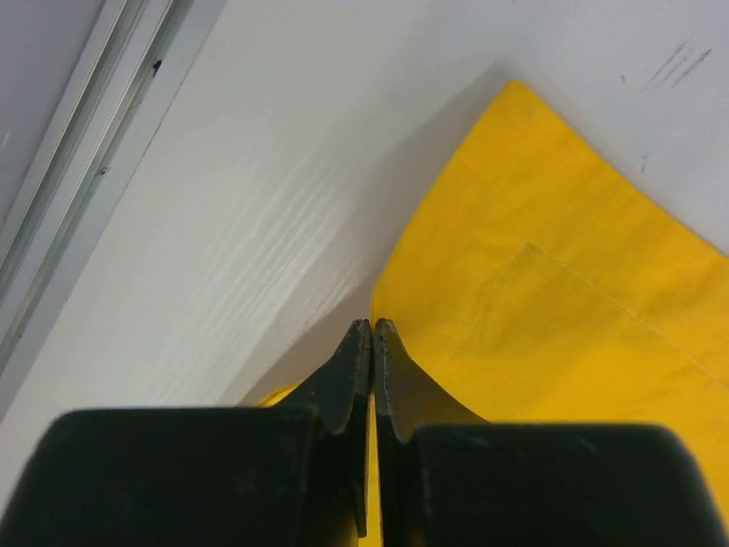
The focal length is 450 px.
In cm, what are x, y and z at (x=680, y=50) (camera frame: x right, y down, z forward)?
(11.8, -8.5, 16.7)

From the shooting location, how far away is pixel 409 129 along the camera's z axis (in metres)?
0.186

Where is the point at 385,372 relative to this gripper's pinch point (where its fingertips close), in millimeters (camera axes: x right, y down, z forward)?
(2, 2, -52)

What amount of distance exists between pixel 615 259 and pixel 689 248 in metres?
0.030

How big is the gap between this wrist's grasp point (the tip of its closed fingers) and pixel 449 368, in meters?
0.054

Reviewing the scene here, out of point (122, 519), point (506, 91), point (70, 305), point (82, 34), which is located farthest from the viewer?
point (70, 305)

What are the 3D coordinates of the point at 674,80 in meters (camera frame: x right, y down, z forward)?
(0.117, -0.075, 0.170)

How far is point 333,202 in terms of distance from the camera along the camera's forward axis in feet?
0.650

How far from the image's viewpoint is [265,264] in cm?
21.0

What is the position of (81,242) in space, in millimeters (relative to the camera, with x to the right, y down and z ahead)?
(-146, -16, 222)

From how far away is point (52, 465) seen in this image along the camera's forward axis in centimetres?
3.2

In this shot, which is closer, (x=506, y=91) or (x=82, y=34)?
(x=506, y=91)

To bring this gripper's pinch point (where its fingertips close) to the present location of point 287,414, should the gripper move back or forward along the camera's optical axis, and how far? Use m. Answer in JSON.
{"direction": "back", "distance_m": 0.115}

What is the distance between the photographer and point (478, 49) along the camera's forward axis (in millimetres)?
175

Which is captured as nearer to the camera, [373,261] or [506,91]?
[506,91]

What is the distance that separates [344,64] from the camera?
0.601 feet

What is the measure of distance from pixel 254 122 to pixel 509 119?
4.24 inches

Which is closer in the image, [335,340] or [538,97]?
[538,97]

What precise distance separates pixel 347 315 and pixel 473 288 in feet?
0.201

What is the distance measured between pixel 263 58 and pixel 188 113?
0.043 meters

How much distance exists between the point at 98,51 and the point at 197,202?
7.8cm

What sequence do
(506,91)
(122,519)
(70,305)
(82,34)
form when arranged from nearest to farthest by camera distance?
(122,519) < (506,91) < (82,34) < (70,305)

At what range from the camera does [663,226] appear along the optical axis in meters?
0.177

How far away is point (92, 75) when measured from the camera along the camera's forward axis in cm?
19.9

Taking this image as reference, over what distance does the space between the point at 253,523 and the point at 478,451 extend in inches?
0.64

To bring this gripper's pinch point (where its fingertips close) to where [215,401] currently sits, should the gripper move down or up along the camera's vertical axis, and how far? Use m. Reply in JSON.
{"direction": "down", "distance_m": 0.048}

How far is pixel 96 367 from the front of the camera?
23.9 centimetres
